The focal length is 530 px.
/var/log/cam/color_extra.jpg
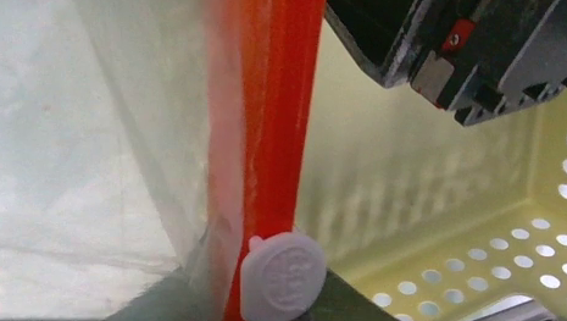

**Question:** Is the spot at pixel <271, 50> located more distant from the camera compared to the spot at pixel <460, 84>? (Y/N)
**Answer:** N.

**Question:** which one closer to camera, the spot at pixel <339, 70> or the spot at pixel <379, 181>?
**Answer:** Going with the spot at pixel <339, 70>.

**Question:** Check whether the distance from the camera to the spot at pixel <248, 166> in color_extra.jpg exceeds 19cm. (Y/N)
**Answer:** N.

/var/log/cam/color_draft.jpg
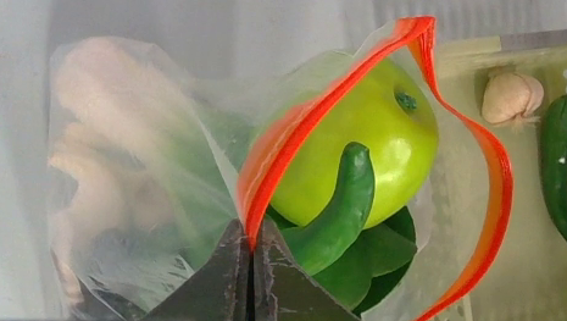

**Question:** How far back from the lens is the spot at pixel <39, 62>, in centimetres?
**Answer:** It's roughly 34.7cm from the lens.

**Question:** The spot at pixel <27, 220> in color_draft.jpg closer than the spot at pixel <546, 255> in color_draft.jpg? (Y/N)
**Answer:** Y.

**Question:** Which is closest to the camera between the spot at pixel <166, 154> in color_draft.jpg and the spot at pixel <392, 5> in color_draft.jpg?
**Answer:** The spot at pixel <166, 154> in color_draft.jpg.

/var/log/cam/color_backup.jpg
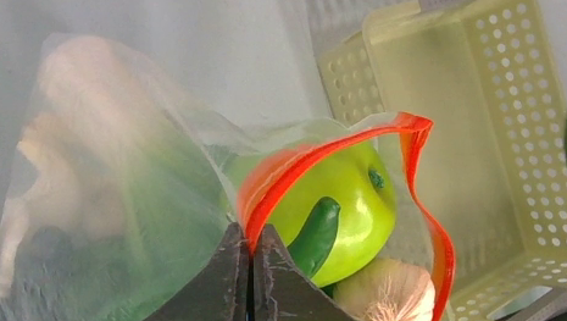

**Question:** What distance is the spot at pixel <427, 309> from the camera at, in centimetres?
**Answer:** Approximately 24.0cm.

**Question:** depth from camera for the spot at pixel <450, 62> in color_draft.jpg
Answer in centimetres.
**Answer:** About 40.3cm.

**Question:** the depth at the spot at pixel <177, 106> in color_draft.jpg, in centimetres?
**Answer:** The spot at pixel <177, 106> in color_draft.jpg sits about 38.3cm away.

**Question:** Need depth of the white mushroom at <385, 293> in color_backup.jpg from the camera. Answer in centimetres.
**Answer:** That's 23.6cm.

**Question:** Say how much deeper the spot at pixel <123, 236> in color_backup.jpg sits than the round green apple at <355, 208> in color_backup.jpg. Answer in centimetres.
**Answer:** 16.0cm.

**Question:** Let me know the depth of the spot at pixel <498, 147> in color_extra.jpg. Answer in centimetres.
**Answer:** The camera is 27.4cm from the spot at pixel <498, 147> in color_extra.jpg.

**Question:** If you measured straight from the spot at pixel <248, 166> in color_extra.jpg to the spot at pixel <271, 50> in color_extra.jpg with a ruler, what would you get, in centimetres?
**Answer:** It comes to 1.9cm.

